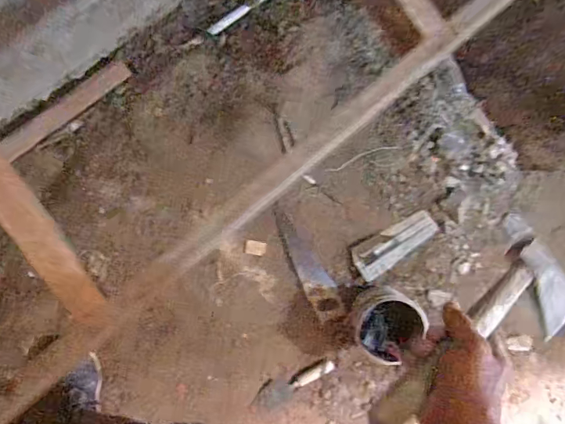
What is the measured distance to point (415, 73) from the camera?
1385mm

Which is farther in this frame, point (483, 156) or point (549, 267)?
point (483, 156)

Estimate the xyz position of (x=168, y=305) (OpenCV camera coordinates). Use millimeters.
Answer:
(-327, 267, 1189)

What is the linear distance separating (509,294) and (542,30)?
1081 millimetres

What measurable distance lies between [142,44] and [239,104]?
13.47 inches

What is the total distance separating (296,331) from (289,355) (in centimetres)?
7.5

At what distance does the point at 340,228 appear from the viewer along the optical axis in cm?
134.0

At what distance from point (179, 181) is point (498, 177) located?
1.01 metres

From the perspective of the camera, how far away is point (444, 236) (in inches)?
55.86

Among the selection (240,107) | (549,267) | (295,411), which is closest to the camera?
(549,267)

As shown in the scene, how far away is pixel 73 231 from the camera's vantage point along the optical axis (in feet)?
3.76

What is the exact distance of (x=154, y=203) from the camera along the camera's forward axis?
1197mm

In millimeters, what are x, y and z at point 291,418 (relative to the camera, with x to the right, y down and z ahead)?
(25, 614, 1236)

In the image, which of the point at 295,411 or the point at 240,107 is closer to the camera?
the point at 295,411

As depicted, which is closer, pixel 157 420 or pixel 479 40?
pixel 157 420

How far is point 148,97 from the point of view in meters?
1.33

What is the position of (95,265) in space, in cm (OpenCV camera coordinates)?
(-51.9, 14.9, 114.9)

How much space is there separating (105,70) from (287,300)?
2.842 ft

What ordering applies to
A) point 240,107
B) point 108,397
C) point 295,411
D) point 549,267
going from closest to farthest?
point 549,267
point 108,397
point 295,411
point 240,107

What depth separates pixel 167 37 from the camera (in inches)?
54.98

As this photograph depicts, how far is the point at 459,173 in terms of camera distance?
57.42 inches

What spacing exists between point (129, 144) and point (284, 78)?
20.39 inches

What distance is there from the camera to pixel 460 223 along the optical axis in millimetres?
1427
